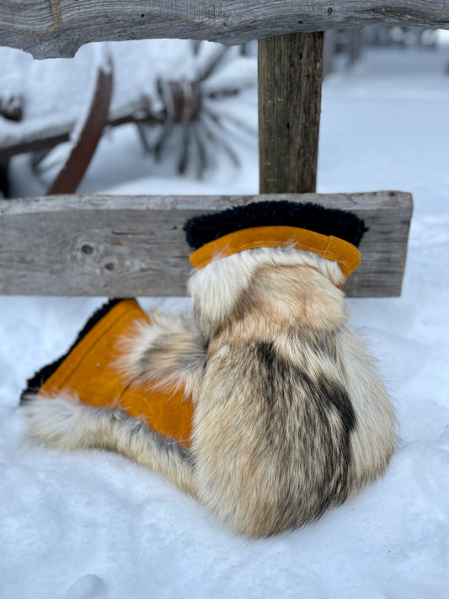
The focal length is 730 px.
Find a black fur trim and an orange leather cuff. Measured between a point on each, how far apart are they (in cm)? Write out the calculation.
Black fur trim: pixel (273, 218), depth ≈ 65.7 cm
Orange leather cuff: pixel (280, 239), depth ≈ 65.9 cm
Difference in the image plane ≈ 2.0 cm
Depth difference = 65.9 − 65.7 = 0.2 cm
Total distance = √(difference in the image plane² + depth difference²) = √(2.0² + 0.2²) = 2.0 cm
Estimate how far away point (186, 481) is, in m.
0.671
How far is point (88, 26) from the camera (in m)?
0.690
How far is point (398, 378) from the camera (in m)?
0.786
